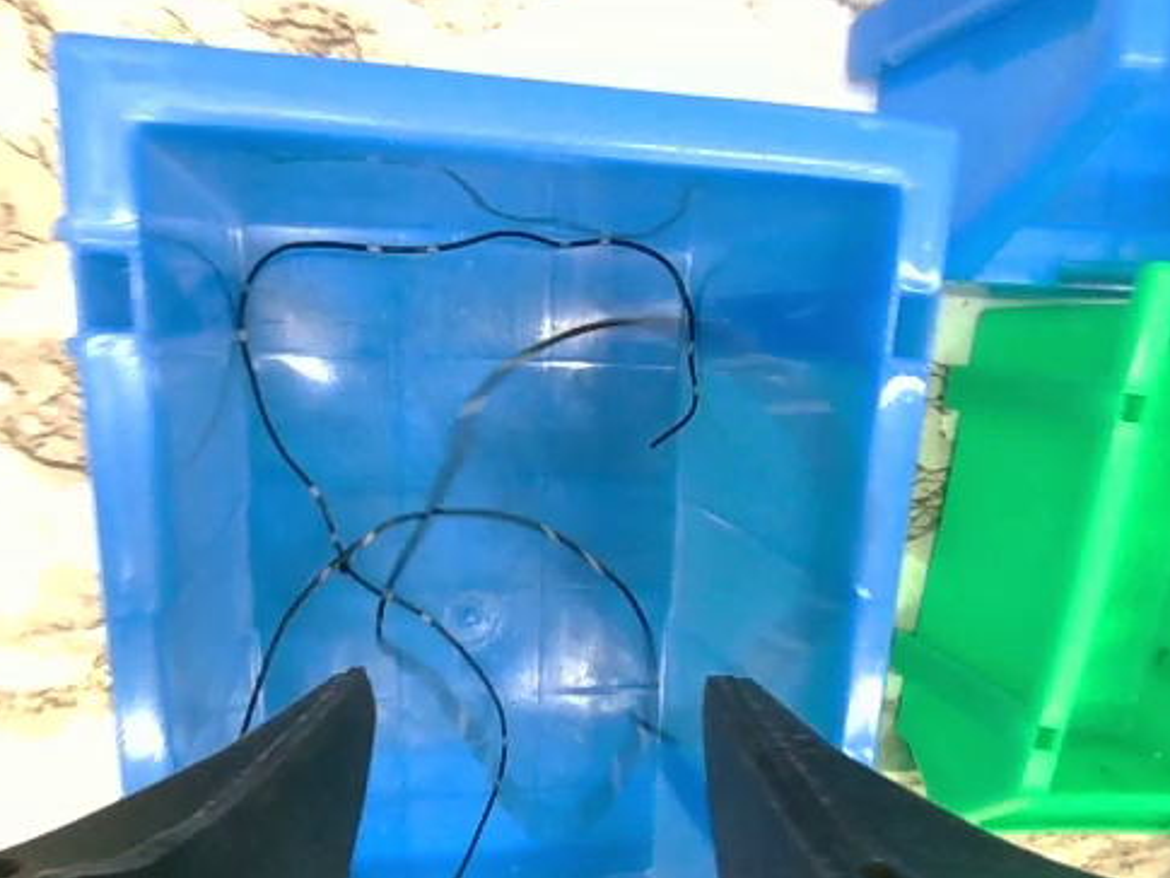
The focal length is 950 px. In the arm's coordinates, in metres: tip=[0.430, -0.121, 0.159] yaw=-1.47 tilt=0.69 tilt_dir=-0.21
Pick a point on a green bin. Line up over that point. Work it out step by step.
Green bin: at (1122, 659)
Spot straight below the gripper: (448, 545)
Gap right in the image ≈ 0.246 m
Gap up in the image ≈ -0.055 m
Image right, in the arm's axes = (cos(yaw), sin(yaw)) = (cos(-1.47), sin(-1.47)) = (0.101, -0.995)
Image up, in the arm's axes = (-sin(yaw), cos(yaw)) = (0.995, 0.101)
Move = gap right * image right + gap up * image up = 0.246 * (0.101, -0.995) + (-0.055) * (0.995, 0.101) = (-0.030, -0.250) m
Goal = tip + move = (0.430, -0.121) + (-0.030, -0.250) = (0.400, -0.371) m
Length of the move = sqrt((-0.030)^2 + (-0.250)^2) = 0.252 m
Lined up already (within 0.02 m)? 0.252 >= 0.02, so no
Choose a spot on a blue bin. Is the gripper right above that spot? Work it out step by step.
Blue bin: at (753, 531)
Spot straight below the gripper: (448, 545)
Gap right in the image ≈ 0.071 m
Gap up in the image ≈ 0.010 m
Image right, in the arm's axes = (cos(yaw), sin(yaw)) = (cos(-1.47), sin(-1.47)) = (0.101, -0.995)
Image up, in the arm's axes = (-sin(yaw), cos(yaw)) = (0.995, 0.101)
Move = gap right * image right + gap up * image up = 0.071 * (0.101, -0.995) + 0.010 * (0.995, 0.101) = (0.017, -0.070) m
Goal = tip + move = (0.430, -0.121) + (0.017, -0.070) = (0.447, -0.191) m
Length of the move = sqrt(0.017^2 + (-0.070)^2) = 0.072 m
Lined up (within 0.02 m)? 0.072 >= 0.02, so no
